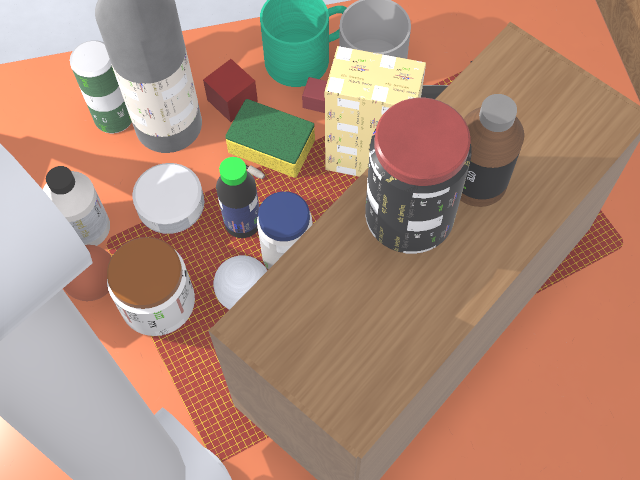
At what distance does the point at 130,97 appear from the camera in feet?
3.655

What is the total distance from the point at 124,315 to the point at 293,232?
0.713 ft

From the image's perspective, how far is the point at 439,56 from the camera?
1.276 m

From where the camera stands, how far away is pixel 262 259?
3.771ft

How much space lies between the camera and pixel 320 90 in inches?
47.95

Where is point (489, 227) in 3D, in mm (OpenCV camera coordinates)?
(159, -12, 884)

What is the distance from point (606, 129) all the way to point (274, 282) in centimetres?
36.3

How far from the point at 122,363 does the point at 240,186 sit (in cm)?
25.0

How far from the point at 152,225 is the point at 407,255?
0.399 m

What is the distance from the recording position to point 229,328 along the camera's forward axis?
844 mm

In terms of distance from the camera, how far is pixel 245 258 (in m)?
1.086

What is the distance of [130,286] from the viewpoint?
3.380 feet

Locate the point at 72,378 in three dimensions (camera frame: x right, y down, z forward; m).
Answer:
(-0.160, 0.089, 0.607)

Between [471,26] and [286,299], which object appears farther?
[471,26]

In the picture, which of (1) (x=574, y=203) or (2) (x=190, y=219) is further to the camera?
(2) (x=190, y=219)

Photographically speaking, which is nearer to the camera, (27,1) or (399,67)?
(399,67)

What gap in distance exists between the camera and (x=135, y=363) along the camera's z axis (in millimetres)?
1095
